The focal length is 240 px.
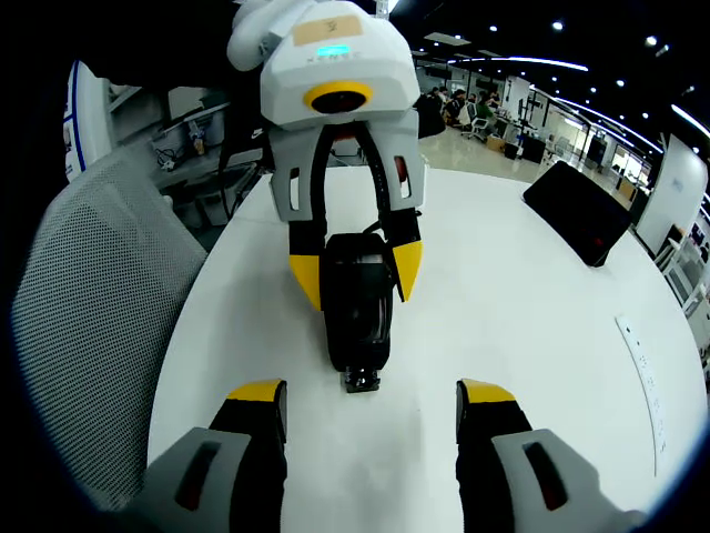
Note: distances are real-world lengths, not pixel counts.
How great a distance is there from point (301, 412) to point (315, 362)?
44 millimetres

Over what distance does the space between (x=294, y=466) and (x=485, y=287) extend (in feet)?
0.816

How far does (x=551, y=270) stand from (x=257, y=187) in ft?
1.756

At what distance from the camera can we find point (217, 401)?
0.471 ft

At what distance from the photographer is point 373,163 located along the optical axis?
0.437 ft

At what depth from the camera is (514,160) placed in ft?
11.264

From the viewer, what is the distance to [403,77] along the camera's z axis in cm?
6.4

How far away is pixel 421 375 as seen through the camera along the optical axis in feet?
0.557

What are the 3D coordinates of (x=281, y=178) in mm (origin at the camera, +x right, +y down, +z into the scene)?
(-51, -58, 130)

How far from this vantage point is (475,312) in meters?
0.213

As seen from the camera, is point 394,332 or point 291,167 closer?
point 291,167

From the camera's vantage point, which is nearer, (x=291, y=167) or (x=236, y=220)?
(x=291, y=167)

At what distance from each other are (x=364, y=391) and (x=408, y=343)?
57 mm

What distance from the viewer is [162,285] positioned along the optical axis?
0.665 feet

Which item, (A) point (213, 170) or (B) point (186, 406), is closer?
(B) point (186, 406)

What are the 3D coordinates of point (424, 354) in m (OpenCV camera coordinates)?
(0.050, 0.068, 0.183)

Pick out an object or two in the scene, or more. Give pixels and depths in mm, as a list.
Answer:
- end hook [359,381]: 155 mm

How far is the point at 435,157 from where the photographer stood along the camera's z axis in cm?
293.6
